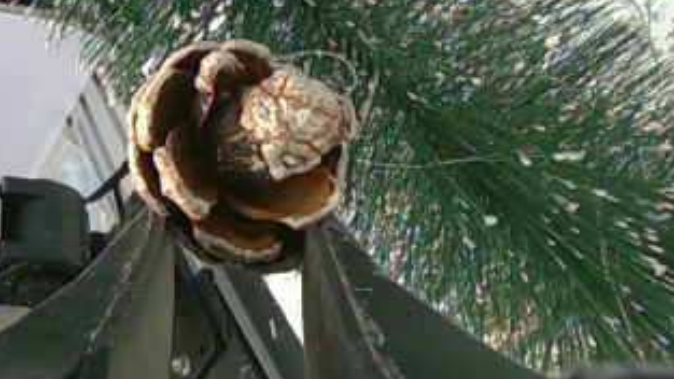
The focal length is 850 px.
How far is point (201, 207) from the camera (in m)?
0.13
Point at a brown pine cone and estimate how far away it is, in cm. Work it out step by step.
Position in the image: (237, 136)
Endpoints: (145, 84), (327, 215)
Apparent span = √((327 − 145)² + (215 − 84)²) = 224 px
True span ≈ 3.4 cm
Depth = focal length × true span / apparent span = 850 × 3.4 / 224 = 12.9 cm
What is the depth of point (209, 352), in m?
0.57
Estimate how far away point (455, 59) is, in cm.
19.5
